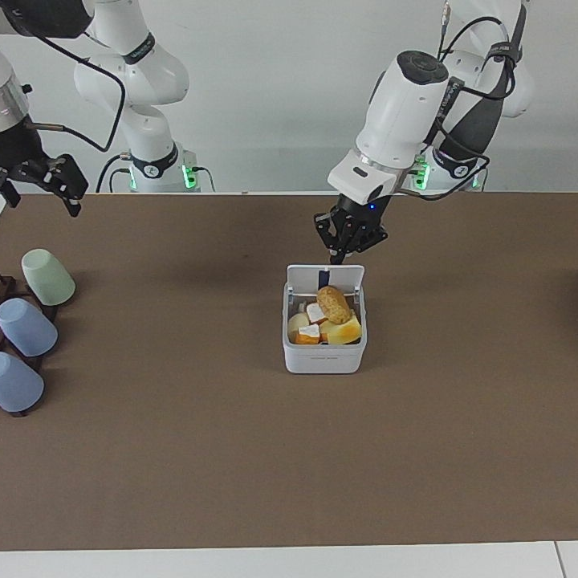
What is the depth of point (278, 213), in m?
1.210
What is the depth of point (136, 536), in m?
0.783
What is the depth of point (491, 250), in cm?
114.1
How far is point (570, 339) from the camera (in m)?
1.012
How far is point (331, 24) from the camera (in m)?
1.528
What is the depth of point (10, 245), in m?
1.129
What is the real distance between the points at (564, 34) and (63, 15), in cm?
159.9
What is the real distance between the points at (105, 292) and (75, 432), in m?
0.306
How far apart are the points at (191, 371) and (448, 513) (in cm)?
52.4
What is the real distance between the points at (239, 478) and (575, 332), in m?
0.733
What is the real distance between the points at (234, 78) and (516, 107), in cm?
95.0
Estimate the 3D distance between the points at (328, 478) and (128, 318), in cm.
51.8
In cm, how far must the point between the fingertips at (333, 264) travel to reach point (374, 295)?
24.5
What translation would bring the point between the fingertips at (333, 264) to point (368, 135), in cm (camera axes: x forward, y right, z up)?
-18.9, 3.9, 16.6
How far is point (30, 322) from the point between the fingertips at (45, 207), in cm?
27.8
